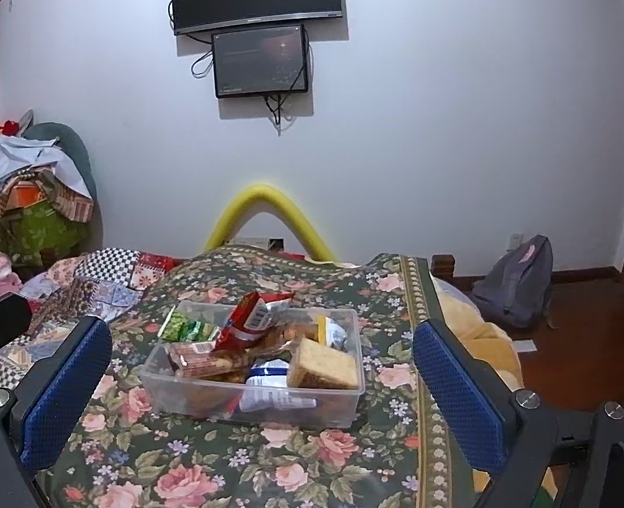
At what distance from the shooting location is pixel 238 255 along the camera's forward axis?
89.5cm

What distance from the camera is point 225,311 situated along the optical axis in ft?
1.654

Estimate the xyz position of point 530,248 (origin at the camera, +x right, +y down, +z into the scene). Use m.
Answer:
(0.995, -0.002, 1.418)

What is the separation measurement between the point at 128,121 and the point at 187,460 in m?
1.621

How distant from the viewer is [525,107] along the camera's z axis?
4.478 feet

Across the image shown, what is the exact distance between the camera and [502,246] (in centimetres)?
166.1

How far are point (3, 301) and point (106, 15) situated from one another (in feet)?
6.089

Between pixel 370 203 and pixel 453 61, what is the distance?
0.748 m

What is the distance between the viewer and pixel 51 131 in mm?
1430

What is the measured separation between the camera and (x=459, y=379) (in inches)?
3.65

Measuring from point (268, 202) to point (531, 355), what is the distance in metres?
1.342

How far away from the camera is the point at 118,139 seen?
1525 mm

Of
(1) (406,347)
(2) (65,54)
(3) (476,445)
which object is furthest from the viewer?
(2) (65,54)

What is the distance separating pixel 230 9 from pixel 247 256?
41.30 inches

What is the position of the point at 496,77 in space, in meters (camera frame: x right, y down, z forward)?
(0.854, -0.748, 1.321)

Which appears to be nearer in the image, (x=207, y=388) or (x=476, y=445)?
(x=476, y=445)

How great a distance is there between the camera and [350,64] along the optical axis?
1.352 meters

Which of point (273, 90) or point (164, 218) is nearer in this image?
point (273, 90)

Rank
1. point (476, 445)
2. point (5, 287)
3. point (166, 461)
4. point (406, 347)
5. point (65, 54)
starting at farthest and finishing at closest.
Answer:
1. point (65, 54)
2. point (5, 287)
3. point (406, 347)
4. point (166, 461)
5. point (476, 445)

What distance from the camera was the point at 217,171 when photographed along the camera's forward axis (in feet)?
5.176

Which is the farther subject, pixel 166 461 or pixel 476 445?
pixel 166 461

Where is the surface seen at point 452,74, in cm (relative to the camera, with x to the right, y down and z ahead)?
(63.1, -74.5, 133.8)

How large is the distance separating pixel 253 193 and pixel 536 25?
5.225ft
